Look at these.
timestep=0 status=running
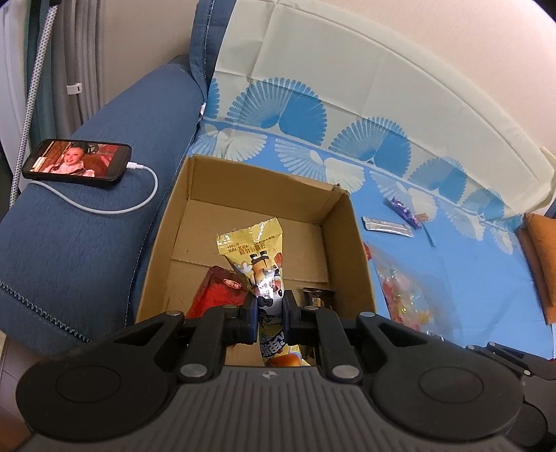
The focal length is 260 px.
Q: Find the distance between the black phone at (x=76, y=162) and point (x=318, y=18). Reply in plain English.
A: My estimate is 604 millimetres.
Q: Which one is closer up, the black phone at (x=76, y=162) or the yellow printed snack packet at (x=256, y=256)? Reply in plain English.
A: Pretty sure it's the yellow printed snack packet.
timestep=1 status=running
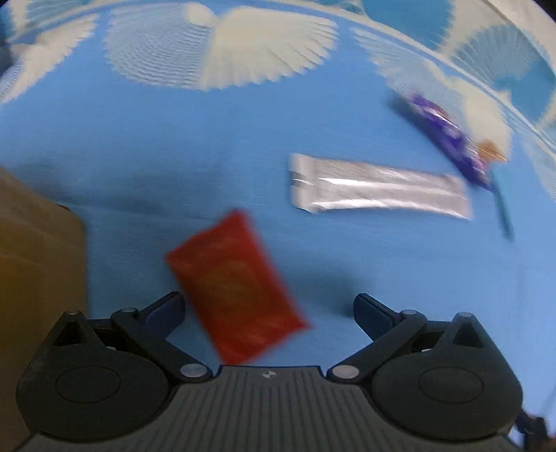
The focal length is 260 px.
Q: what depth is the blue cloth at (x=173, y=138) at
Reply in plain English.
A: Roughly 167 millimetres.
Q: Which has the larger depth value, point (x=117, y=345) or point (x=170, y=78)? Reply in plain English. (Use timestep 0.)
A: That's point (x=170, y=78).
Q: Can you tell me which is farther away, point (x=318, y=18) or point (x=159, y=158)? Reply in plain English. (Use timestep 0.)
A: Point (x=318, y=18) is farther.
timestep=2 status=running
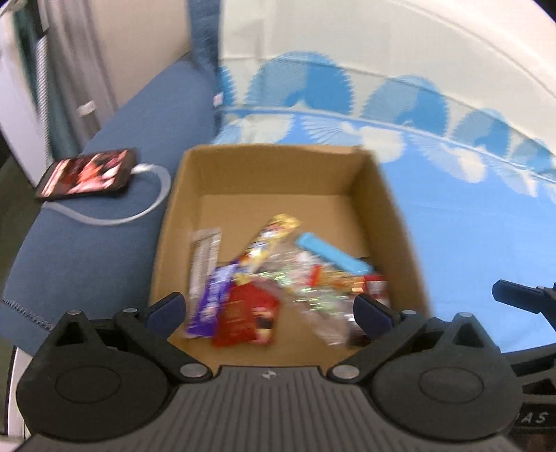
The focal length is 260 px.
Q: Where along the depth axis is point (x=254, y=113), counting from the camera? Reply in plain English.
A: Close to 608 millimetres.
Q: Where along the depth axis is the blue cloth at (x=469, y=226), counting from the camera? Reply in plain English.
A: Around 441 millimetres.
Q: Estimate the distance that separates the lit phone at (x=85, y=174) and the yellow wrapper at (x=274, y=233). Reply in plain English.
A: Somewhere around 276 millimetres.
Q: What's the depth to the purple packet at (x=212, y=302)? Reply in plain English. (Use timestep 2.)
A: Roughly 290 millimetres.
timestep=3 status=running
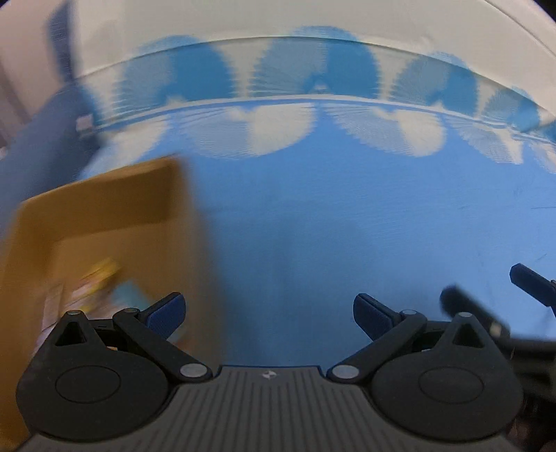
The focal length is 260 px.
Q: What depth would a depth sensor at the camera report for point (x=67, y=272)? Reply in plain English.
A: 277 millimetres.
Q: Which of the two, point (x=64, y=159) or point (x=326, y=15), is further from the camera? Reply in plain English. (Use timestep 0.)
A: Point (x=326, y=15) lies farther out.
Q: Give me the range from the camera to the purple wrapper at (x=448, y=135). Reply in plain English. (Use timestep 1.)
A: That's 181 millimetres.
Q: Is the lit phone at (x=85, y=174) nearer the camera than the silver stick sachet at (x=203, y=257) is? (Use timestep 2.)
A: Yep
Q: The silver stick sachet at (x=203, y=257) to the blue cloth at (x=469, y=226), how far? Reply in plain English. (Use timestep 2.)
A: It comes to 536 millimetres.
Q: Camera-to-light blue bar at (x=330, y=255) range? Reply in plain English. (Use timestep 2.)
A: Somewhere near 348 millimetres.
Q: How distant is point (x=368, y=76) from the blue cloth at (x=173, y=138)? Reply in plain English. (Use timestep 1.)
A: That's roughly 191 millimetres.
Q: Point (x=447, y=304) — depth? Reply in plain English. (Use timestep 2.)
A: 346 millimetres from the camera.
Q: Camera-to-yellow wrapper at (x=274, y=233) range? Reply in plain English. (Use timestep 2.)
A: Looks like 364 millimetres.
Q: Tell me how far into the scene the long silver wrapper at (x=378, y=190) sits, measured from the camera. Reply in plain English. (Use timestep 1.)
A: Estimated at 170 millimetres.
